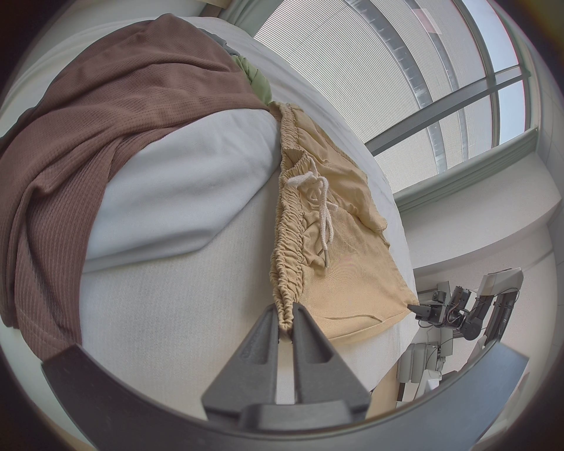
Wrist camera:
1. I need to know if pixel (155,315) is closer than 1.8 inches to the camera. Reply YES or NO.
NO.
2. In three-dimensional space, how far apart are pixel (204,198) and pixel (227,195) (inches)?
0.9 inches.
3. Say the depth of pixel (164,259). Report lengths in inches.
3.7 inches.
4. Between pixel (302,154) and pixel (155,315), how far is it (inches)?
7.7 inches.
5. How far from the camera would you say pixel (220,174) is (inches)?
4.8 inches.
